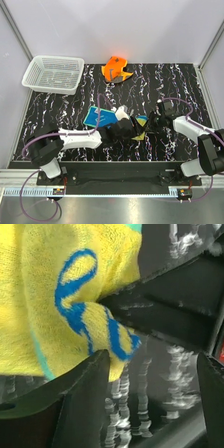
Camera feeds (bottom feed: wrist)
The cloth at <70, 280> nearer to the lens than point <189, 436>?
Yes.

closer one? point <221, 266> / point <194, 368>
Point <221, 266>.

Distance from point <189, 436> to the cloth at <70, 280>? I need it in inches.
11.2 inches.

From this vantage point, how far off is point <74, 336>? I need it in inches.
6.7 inches.

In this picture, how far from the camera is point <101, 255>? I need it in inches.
6.5 inches.

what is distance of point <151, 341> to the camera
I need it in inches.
11.3 inches.

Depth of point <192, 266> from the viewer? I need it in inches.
6.3 inches.

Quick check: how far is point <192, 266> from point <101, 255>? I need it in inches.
2.1 inches.

